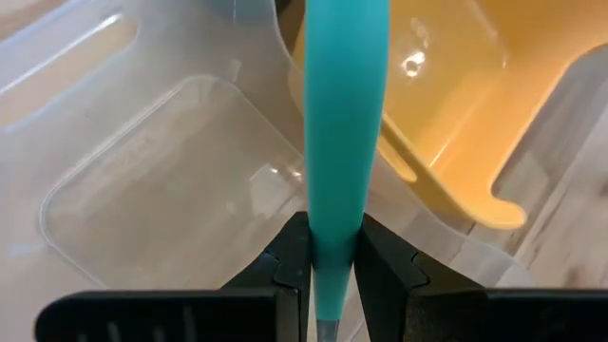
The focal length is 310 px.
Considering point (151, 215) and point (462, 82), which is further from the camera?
point (462, 82)

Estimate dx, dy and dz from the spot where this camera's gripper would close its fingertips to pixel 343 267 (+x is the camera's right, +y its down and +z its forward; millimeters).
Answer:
(1, 9, -17)

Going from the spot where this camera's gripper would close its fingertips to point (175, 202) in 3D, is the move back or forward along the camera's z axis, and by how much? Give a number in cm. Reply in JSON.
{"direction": "forward", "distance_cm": 5.1}

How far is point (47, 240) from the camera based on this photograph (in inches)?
5.57

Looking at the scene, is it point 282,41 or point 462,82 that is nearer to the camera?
point 282,41

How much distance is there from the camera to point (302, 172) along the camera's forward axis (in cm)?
18.5

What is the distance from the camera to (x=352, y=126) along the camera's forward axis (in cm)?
6.9

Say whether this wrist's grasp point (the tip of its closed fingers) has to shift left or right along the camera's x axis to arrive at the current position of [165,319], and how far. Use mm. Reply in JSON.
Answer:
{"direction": "left", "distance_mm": 26}

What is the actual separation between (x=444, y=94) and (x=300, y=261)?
0.201 metres

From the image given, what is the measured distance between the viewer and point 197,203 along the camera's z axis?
16.4 centimetres

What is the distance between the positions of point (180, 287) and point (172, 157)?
6.8cm

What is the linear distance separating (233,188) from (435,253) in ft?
0.478

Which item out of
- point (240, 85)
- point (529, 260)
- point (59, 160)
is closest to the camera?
point (59, 160)

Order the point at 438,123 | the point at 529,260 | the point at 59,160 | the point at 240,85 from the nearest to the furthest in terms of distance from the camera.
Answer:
the point at 59,160 → the point at 240,85 → the point at 438,123 → the point at 529,260

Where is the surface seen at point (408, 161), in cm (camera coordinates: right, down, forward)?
(4.2, -0.5, 12.5)

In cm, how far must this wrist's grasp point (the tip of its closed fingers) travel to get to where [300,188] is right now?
7.6

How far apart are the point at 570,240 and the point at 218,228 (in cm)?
29.5

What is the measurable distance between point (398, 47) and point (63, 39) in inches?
7.71

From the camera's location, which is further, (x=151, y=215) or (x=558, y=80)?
(x=558, y=80)

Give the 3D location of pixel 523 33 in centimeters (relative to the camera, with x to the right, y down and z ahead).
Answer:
(16.8, -10.7, 23.4)

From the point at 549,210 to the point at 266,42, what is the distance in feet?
0.873

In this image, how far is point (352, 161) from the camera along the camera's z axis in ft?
0.243

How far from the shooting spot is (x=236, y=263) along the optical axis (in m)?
0.168

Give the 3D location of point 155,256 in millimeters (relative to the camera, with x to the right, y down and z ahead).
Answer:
(-76, 42, 155)

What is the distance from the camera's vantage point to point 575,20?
0.682ft

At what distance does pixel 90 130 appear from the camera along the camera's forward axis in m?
0.151

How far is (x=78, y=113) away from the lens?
15.0cm
